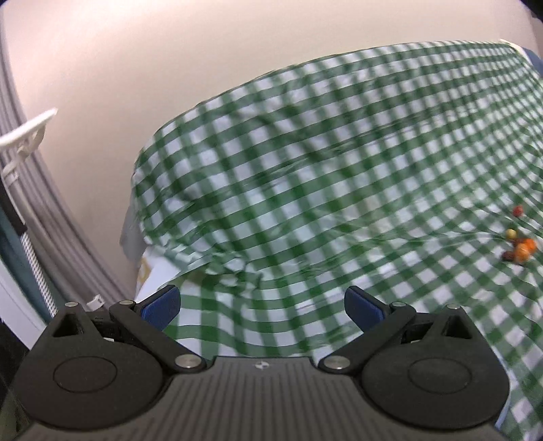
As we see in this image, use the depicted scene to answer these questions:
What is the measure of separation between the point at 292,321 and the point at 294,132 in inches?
15.58

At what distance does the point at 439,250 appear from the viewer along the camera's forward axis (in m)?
0.448

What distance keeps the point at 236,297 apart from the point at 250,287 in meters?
0.054

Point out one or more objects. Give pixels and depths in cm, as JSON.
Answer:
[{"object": "checked tablecloth", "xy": [322, 163], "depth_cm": 54.4}]

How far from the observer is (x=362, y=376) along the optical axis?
0.052 m

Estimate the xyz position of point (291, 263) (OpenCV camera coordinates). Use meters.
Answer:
(0.060, 0.081, 0.556)

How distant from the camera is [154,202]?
21.29 inches

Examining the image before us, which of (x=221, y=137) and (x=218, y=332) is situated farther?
(x=221, y=137)

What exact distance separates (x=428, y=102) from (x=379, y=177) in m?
0.283

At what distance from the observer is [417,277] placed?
1.401 ft

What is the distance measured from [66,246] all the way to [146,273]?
0.428m

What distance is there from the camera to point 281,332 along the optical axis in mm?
437

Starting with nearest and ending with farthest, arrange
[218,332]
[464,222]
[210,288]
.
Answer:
[218,332], [210,288], [464,222]

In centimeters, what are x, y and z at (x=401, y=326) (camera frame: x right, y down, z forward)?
(4.9, 3.5, 7.4)

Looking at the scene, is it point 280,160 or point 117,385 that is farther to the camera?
point 280,160

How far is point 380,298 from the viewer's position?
1.407 ft

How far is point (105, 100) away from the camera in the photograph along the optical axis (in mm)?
586

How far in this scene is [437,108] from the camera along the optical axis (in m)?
0.522
